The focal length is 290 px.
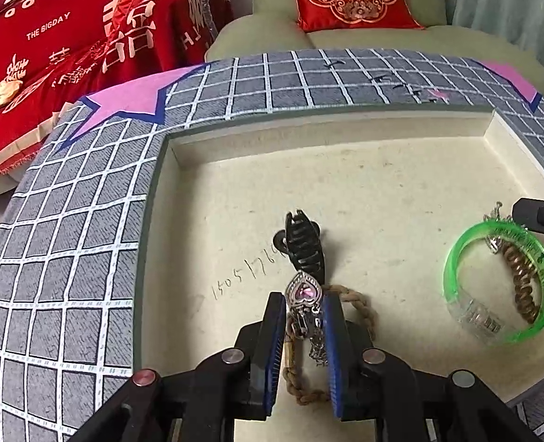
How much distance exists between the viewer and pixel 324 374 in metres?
0.123

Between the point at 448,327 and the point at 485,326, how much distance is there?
22 millimetres

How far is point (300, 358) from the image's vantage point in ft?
0.429

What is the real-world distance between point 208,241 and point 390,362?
0.132 meters

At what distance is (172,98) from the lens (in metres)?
0.305

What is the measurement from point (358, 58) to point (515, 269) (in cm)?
32.9

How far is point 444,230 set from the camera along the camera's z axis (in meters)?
0.165

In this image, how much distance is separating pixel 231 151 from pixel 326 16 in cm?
78.1

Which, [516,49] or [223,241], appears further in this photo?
[516,49]

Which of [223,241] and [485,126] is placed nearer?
[223,241]

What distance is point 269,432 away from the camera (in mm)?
111

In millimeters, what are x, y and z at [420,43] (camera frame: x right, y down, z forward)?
(409, -519, 639)

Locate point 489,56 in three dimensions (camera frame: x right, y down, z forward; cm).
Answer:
(61.0, -49.0, 56.3)

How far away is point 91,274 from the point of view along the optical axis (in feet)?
0.572

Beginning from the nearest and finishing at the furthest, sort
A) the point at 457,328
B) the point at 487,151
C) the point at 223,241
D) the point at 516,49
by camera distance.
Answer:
the point at 457,328 → the point at 223,241 → the point at 487,151 → the point at 516,49

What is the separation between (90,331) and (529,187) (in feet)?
1.143

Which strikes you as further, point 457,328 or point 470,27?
point 470,27

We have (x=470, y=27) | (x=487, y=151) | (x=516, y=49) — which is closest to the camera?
(x=487, y=151)

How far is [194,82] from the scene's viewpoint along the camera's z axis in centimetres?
32.7

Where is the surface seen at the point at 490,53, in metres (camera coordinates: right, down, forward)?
(0.624, -0.506, 0.567)

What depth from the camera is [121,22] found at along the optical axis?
22.57 inches

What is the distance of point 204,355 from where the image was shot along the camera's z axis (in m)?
0.137

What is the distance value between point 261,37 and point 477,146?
53.8 cm
